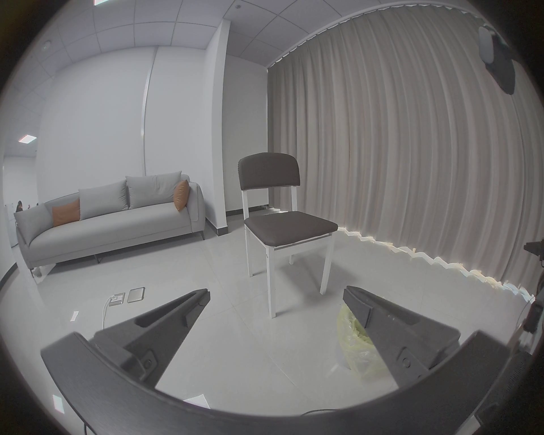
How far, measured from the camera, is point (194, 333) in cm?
53.9

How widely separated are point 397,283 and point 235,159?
2.571m

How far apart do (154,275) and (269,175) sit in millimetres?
1142

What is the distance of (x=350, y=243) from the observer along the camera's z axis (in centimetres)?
142.5

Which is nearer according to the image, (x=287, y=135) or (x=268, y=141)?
(x=287, y=135)

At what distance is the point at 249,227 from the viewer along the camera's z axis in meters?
0.743

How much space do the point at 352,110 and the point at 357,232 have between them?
4.715 ft

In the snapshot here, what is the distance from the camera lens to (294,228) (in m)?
0.647

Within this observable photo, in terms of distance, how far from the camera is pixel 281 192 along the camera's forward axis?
2.521m

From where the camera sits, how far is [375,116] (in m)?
1.114

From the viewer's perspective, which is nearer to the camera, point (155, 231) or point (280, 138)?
point (155, 231)

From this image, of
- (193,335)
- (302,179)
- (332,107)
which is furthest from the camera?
(302,179)

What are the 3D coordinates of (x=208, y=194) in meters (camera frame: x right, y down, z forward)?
(-0.783, -0.289, 1.698)

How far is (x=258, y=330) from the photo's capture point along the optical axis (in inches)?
23.26

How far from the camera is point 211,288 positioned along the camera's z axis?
0.856 m

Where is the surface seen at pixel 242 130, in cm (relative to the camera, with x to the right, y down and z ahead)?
(-51.3, -149.3, 225.4)

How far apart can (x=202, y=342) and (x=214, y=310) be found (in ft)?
0.655

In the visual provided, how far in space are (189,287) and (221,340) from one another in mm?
466

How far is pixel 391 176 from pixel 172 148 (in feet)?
8.629

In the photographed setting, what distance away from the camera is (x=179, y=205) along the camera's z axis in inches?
49.88

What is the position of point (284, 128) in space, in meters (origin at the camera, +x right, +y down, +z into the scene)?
(0.191, -1.469, 2.181)

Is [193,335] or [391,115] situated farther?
[391,115]

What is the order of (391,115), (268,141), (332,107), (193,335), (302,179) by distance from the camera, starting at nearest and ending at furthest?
(193,335), (391,115), (332,107), (302,179), (268,141)
